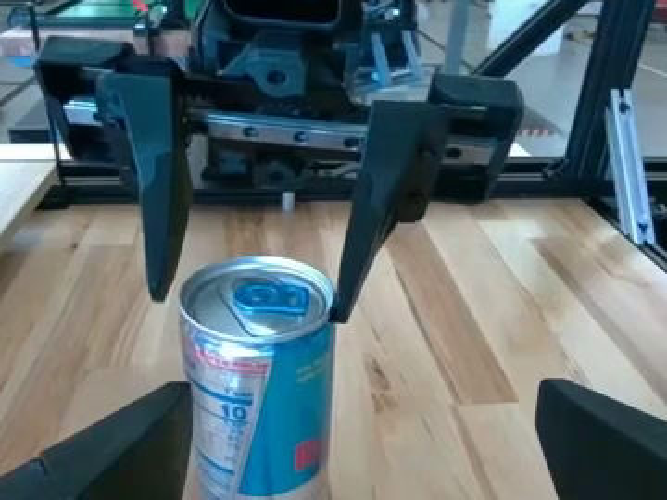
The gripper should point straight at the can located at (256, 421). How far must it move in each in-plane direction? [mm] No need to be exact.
29 millimetres to the left / 46 millimetres down.
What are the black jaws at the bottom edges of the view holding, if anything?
They're open and don't appear to be holding anything.
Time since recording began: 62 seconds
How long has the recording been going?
62 seconds
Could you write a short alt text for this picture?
A robot workspace with a drink can standing on a wooden tabletop beneath a black two-fingered gripper.
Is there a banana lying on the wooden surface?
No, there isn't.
